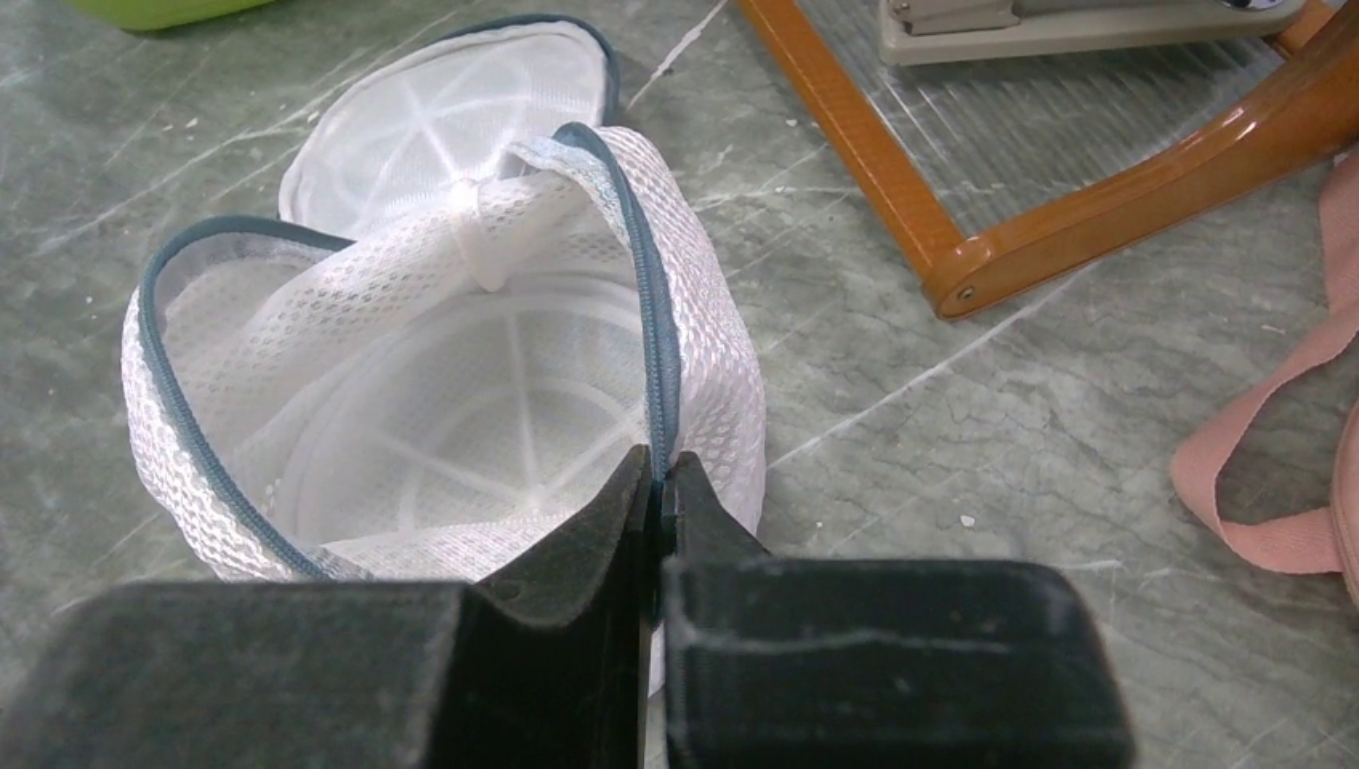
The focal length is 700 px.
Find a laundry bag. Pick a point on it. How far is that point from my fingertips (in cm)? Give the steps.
Where the fingertips would meet: at (665, 469), depth ≈ 14.9 cm
Laundry bag: at (403, 380), depth ≈ 21.7 cm
Forward = object depth - fingertip depth = 21.7 - 14.9 = 6.8 cm
Right of the fingertips ≈ -8.5 cm
Down from the fingertips ≈ -1.9 cm
Distance = √(forward² + right² + down²) = √(6.8² + (-8.5)² + (-1.9)²) = 11.0 cm
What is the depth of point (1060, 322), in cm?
25.0
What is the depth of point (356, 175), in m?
0.286
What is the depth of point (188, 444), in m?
0.144
